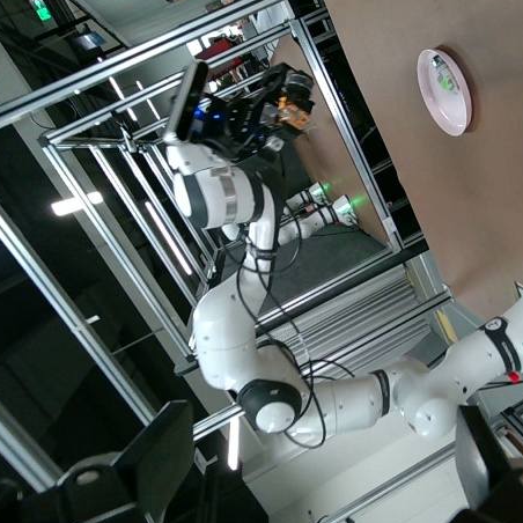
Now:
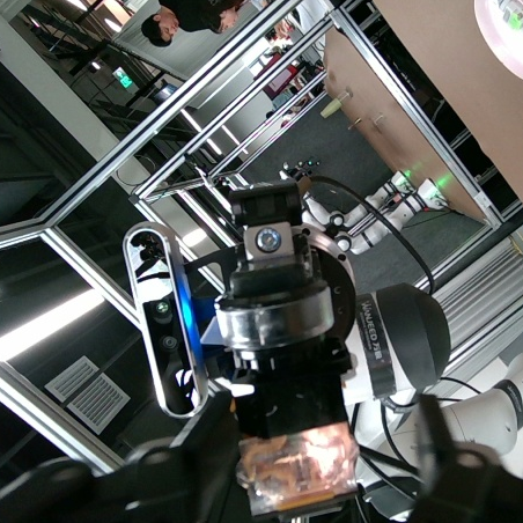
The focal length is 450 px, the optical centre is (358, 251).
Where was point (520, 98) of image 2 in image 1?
[437, 144]
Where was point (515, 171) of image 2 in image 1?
[422, 204]
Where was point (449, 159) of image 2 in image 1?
[368, 181]
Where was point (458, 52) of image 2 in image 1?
[397, 92]
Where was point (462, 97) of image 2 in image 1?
[391, 130]
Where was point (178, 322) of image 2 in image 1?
moved
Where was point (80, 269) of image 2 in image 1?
out of view
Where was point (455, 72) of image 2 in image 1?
[391, 107]
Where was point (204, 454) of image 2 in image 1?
on the gripper
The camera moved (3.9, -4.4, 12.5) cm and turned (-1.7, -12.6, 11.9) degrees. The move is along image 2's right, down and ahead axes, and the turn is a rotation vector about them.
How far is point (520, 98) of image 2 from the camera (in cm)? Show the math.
In image 1: (437, 144)
Lens distortion: small
Corrected for the turn = (437, 144) rotated by (1.7, 12.6, -11.9) degrees = (518, 97)
Parallax in x = 518 - 520 = -2 px, too small to triangulate
Depth ≈ 91.9 cm
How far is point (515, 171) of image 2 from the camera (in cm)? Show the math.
In image 1: (422, 204)
Lens distortion: small
Corrected for the turn = (422, 204) rotated by (1.7, 12.6, -11.9) degrees = (514, 164)
Parallax in y = 164 - 171 = -7 px, too small to triangulate
Depth ≈ 126.6 cm
